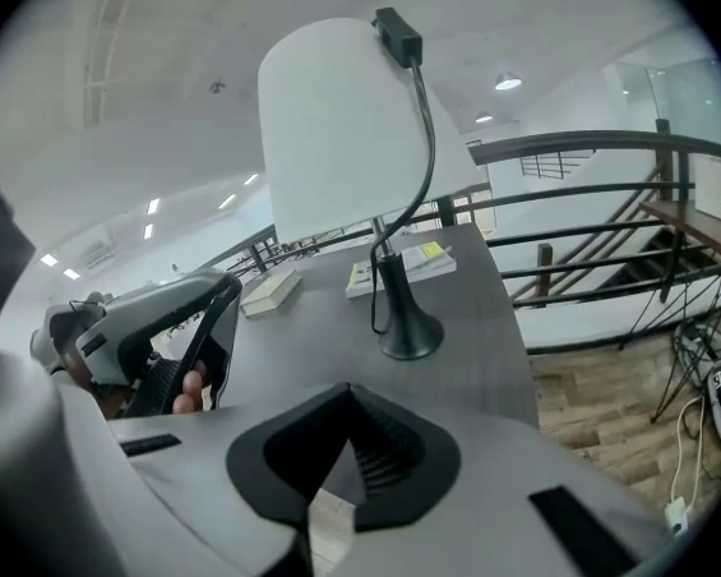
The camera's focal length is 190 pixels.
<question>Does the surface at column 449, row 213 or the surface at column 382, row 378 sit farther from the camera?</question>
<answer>The surface at column 449, row 213.</answer>
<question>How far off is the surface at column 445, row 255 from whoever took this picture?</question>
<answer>43 cm.</answer>
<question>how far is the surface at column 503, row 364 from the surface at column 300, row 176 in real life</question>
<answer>29 cm.</answer>
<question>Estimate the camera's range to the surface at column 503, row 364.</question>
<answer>19 cm.</answer>
